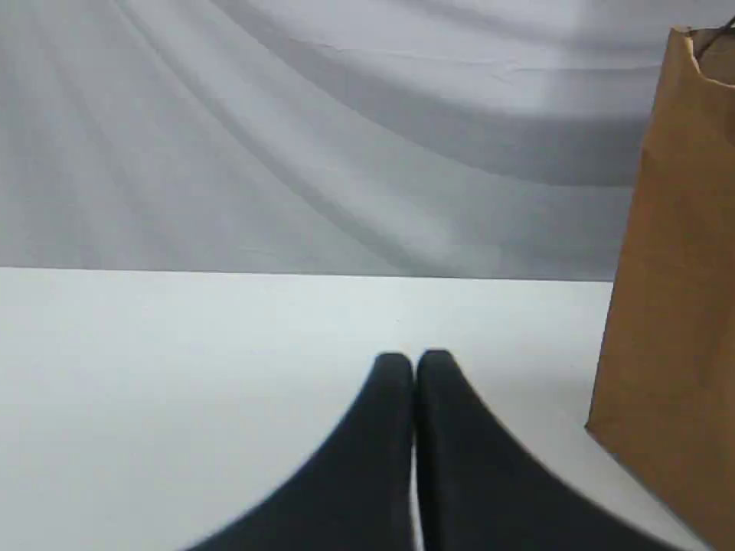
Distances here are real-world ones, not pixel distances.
measured distance the point at (718,421) to the point at (494,467) ... 32.1 centimetres
distance from camera to the point at (326,91) ... 117.0 centimetres
depth reading for the point at (718,421) ... 35.1 centimetres
